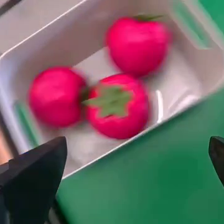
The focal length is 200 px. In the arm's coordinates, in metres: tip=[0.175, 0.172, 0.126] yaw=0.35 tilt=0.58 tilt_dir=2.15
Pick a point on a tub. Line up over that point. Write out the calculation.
Tub: at (12, 81)
Going straight down, the gripper lands at: (145, 154)
Gap right in the picture ≈ -0.137 m
Gap up in the picture ≈ 0.074 m
Picture right, in the arm's axes = (cos(yaw), sin(yaw)) = (cos(0.35), sin(0.35)) = (0.939, 0.343)
Picture up, in the arm's axes = (-sin(yaw), cos(yaw)) = (-0.343, 0.939)
Move = gap right * picture right + gap up * picture up = -0.137 * (0.939, 0.343) + 0.074 * (-0.343, 0.939) = (-0.154, 0.022) m
New position = tip + move = (0.175, 0.172) + (-0.154, 0.022) = (0.021, 0.194) m
Distance to move = sqrt((-0.154)^2 + 0.022^2) = 0.156 m
Already lined up (within 0.02 m)? 0.156 >= 0.02, so no
